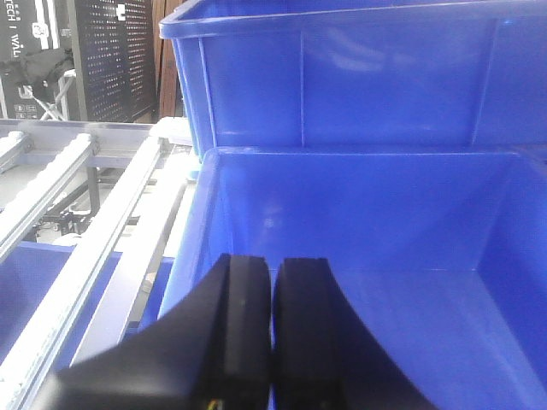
If I'm looking through this camera, how far away is the blue bin at <359, 213>? Give it in inches. Just the number.
18.8
I'm wondering how far the blue bin at <359, 213> is from pixel <334, 318>. Give it in inches. Just the number.
15.8
Not the pixel distance, the real one: how far is pixel <518, 77> from pixel <133, 94>? Give it in inches. Just the number.
81.0
What distance is pixel <428, 160> from the camera at? Give it in inches. Just the number.
17.4
Out of pixel <133, 94> and pixel <77, 16>, which is closer in?
pixel <77, 16>
How much farther away does pixel <155, 49> sit than pixel <518, 77>? Give it in inches. Just the number.
77.6
